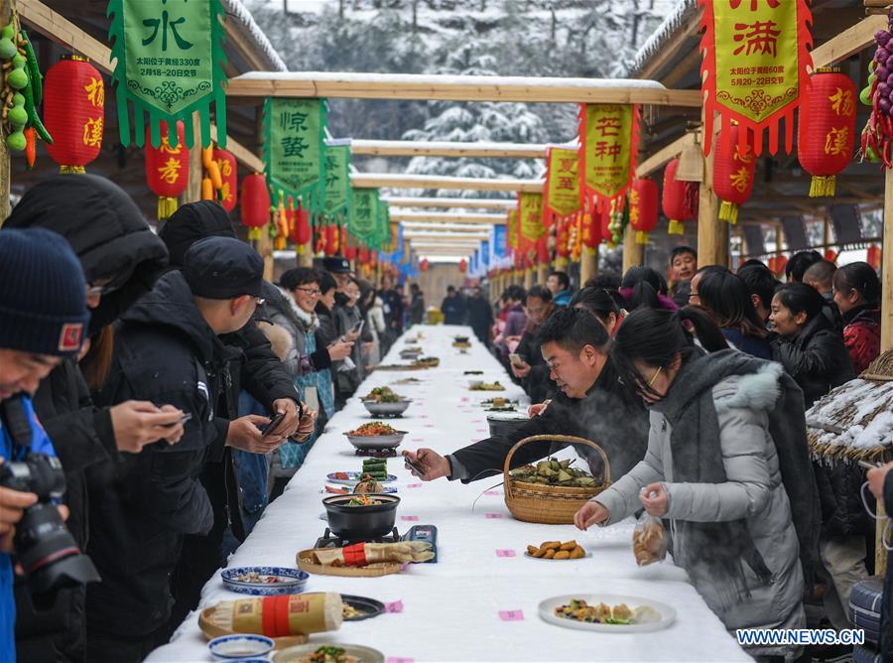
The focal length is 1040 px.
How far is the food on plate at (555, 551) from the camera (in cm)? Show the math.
Edge pixels: (525, 552), (585, 550)
Physical size ≈ 17.5 cm
Size in the image = √((585 - 525)² + (552 - 550)²) = 60 px
Distance = focal length × physical size / size in the image = 1040 × 17.5 / 60 = 303.3 cm
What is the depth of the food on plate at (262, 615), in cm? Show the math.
Edge pixels: (198, 623), (343, 611)
Physical size ≈ 31.4 cm
Size in the image = √((343 - 198)² + (623 - 611)²) = 145 px
Distance = focal length × physical size / size in the image = 1040 × 31.4 / 145 = 225.2 cm
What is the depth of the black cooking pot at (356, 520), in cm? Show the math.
Edge pixels: (322, 503), (400, 498)
Physical size ≈ 22.8 cm
Size in the image = √((400 - 322)² + (503 - 498)²) = 78 px
Distance = focal length × physical size / size in the image = 1040 × 22.8 / 78 = 304.0 cm
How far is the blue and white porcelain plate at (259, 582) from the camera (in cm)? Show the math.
Edge pixels: (221, 579), (307, 579)
Physical size ≈ 21.8 cm
Size in the image = 307 - 221 = 86 px
Distance = focal length × physical size / size in the image = 1040 × 21.8 / 86 = 263.6 cm
